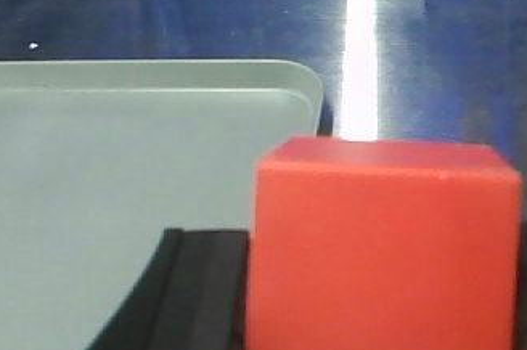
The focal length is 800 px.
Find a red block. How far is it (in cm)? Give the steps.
Position in the image: (383, 252)
Endpoints: (250, 279), (515, 294)
Apparent span = √((515 - 250)² + (294 - 279)²) = 265 px
Physical span ≈ 3.3 cm
Depth = focal length × physical span / apparent span = 800 × 3.3 / 265 = 10.0 cm
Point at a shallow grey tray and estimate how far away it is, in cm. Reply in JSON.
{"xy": [26, 183], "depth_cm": 42.9}
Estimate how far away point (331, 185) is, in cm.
9.6
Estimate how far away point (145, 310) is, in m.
0.10
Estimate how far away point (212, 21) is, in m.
0.54
